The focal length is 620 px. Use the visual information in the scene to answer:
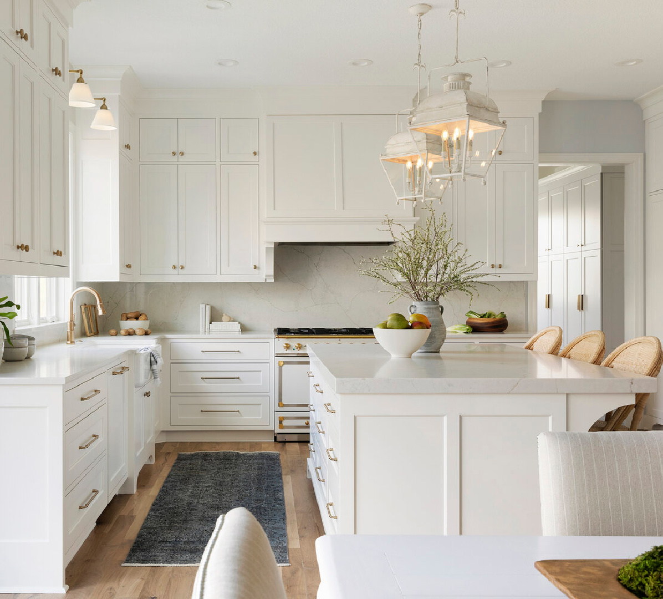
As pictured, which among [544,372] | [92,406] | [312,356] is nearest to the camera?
[544,372]

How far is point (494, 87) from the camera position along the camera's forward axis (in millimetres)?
4859

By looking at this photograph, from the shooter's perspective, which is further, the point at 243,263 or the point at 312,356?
the point at 243,263

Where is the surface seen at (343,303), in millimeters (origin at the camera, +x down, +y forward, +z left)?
(36, 5375, -103)

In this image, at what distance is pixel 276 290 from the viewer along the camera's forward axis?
17.5 ft

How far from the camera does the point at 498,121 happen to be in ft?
7.87

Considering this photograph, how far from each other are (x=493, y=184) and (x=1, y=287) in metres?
3.63

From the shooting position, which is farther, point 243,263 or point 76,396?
point 243,263

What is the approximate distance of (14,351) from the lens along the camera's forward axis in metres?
2.83

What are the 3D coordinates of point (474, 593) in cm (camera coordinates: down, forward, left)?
(41, 86, -20)

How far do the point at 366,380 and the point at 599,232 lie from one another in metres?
5.00

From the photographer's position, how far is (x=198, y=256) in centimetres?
495

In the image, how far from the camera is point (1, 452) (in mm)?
2357

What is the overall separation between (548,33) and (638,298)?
8.14 feet

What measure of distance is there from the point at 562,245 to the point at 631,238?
71.1 inches

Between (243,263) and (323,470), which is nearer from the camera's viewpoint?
(323,470)

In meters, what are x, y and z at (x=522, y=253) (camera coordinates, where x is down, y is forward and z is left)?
(-0.37, 5.04, -1.55)

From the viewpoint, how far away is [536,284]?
5285 mm

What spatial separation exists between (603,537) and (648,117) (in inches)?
196

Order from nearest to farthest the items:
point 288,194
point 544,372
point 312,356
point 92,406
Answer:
point 544,372 < point 92,406 < point 312,356 < point 288,194

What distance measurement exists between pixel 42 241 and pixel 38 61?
2.74ft

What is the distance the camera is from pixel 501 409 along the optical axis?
2.14 metres

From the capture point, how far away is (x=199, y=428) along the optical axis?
4824 millimetres
